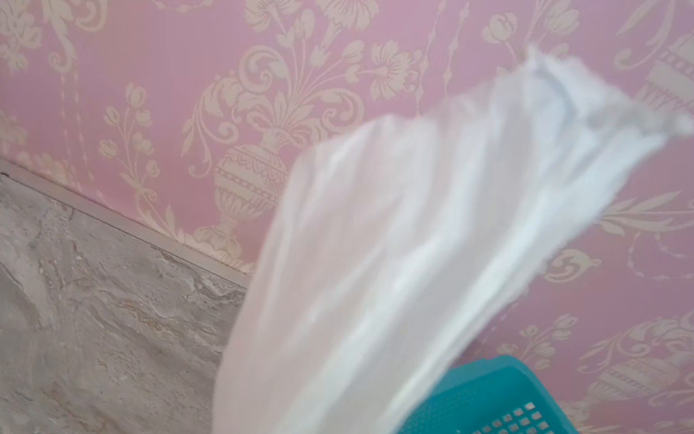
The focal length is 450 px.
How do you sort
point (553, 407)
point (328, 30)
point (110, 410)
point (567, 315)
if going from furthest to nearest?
point (567, 315) → point (553, 407) → point (328, 30) → point (110, 410)

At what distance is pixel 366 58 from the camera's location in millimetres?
439

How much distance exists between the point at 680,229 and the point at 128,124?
57.9cm

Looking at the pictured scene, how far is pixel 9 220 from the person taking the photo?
41.4cm

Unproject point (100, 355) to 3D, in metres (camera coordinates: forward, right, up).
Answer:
(0.384, -0.233, -0.123)

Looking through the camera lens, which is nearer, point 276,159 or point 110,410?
point 110,410

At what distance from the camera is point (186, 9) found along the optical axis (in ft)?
1.325

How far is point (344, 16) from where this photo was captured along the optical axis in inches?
16.46

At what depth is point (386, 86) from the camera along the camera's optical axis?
0.455 meters

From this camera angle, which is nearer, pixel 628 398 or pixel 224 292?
pixel 224 292

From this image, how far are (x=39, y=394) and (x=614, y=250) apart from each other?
0.597m

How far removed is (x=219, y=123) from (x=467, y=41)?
0.235m

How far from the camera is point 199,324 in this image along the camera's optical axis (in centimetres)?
47.5

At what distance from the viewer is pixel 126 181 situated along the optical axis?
0.504m

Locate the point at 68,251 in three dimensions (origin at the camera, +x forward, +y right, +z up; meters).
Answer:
(0.434, -0.298, -0.033)

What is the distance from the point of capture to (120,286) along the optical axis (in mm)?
446

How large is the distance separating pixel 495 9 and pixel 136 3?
0.305 m

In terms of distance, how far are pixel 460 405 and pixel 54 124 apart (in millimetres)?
553

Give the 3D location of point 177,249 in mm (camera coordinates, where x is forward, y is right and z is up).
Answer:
(528, -209, -37)

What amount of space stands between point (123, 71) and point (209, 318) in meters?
0.262

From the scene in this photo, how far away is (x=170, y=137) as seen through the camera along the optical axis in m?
0.474

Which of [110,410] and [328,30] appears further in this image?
[328,30]

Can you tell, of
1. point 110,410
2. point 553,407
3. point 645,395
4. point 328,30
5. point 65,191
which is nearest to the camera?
point 110,410
